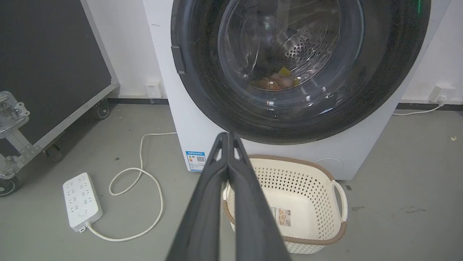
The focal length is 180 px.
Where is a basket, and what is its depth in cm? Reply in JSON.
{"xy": [298, 184], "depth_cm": 60.2}
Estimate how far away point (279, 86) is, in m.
0.478
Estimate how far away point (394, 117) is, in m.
0.946
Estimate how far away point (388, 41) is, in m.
0.327
